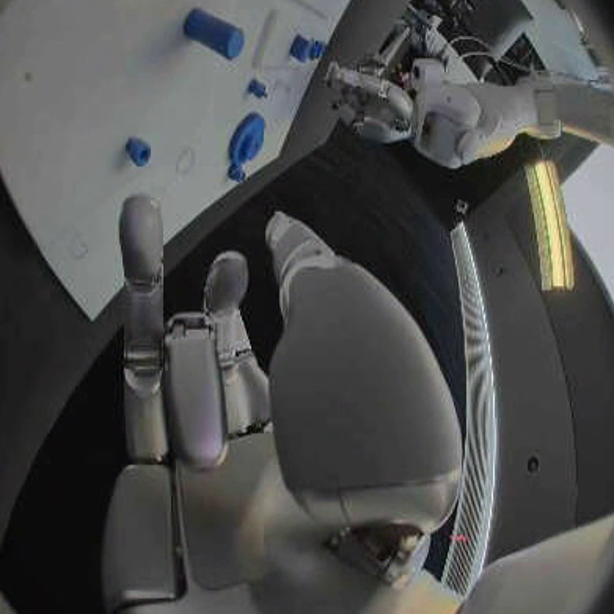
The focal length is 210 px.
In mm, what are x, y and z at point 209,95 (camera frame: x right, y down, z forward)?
(-79, -147, 134)

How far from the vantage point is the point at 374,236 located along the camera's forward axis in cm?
137.8

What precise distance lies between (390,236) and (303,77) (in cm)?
138.9

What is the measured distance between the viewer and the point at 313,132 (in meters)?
0.502

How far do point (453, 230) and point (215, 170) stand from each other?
287.4 cm

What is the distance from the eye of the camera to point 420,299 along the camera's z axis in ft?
4.597

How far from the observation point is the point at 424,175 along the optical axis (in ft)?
7.839

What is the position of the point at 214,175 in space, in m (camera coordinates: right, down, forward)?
(-0.114, -0.134, 0.230)

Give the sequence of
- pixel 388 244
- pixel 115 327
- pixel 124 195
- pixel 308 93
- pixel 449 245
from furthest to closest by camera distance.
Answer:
pixel 449 245 → pixel 388 244 → pixel 308 93 → pixel 115 327 → pixel 124 195

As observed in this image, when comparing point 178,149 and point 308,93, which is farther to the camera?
point 308,93

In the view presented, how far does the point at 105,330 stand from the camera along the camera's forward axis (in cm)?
18.3

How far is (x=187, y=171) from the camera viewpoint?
0.177 metres

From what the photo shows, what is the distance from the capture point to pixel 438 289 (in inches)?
63.07

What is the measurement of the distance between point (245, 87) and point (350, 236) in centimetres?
114.7

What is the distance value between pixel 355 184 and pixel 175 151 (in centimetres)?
159.6

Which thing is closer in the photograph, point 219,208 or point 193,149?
point 193,149

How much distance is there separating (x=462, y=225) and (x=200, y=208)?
3014mm

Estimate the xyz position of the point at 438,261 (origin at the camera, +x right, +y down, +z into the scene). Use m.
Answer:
(1.259, -0.342, 1.798)

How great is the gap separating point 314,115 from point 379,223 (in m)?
1.175

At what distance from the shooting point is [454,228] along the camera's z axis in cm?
225.2

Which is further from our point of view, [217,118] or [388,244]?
[388,244]

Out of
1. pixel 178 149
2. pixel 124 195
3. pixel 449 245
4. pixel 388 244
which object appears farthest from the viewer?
pixel 449 245

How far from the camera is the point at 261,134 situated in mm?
235
